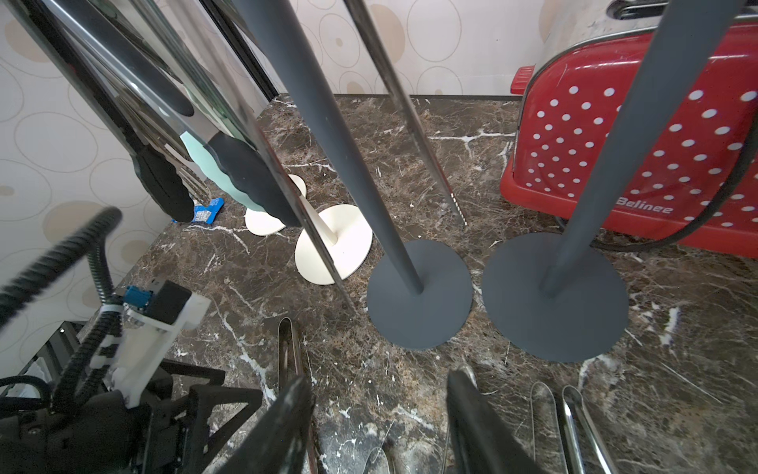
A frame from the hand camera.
Question: Seen from my wrist camera, is the toaster at (575, 123) above or below my line, and how far?
Answer: Jog 66 millimeters up.

Question: To grab the toaster at (575, 123), do I steer left or right?
Answer: I'd say right.

